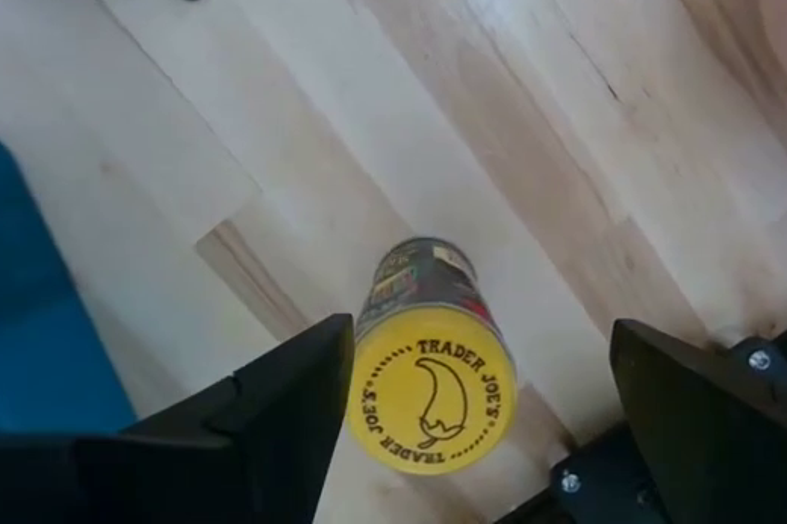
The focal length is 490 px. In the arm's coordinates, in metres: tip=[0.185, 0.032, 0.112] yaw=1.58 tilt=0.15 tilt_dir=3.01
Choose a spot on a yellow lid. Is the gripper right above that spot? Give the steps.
Yellow lid: pixel (432, 391)
Where the gripper would land: (471, 291)
Error right in the picture ≈ -0.012 m
Error up in the picture ≈ -0.023 m
Picture right, in the arm's axes = (cos(yaw), sin(yaw)) = (cos(1.58), sin(1.58)) = (-0.009, 1.000)
Picture up, in the arm's axes = (-sin(yaw), cos(yaw)) = (-1.000, -0.009)
Move = error right × picture right + error up × picture up = -0.012 × (-0.009, 1.000) + (-0.023) × (-1.000, -0.009) = (0.023, -0.012) m
Target = tip + move = (0.185, 0.032) + (0.023, -0.012) = (0.208, 0.020) m
Distance to move = √(0.023² + (-0.012)²) = 0.026 m
Lined up (within 0.02 m)? 0.026 ≥ 0.02, so no
